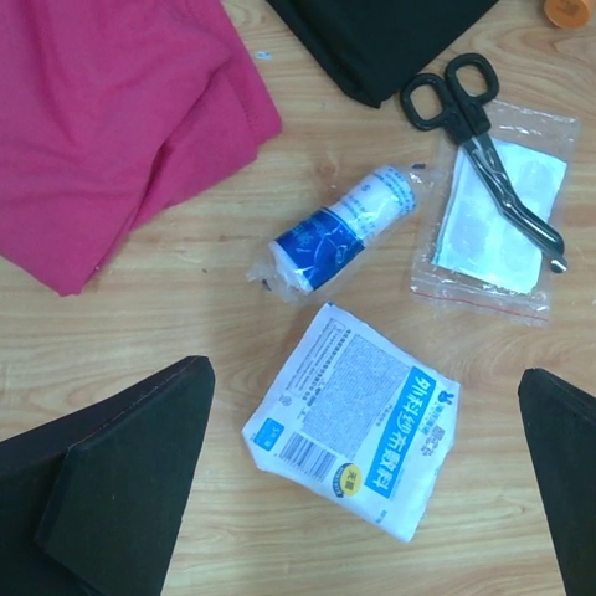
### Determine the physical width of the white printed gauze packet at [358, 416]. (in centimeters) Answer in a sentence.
For the white printed gauze packet at [358, 416], the width is 10.7 cm.

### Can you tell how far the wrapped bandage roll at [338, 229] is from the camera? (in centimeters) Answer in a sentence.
Seen from the camera, the wrapped bandage roll at [338, 229] lies at a depth of 28.1 cm.

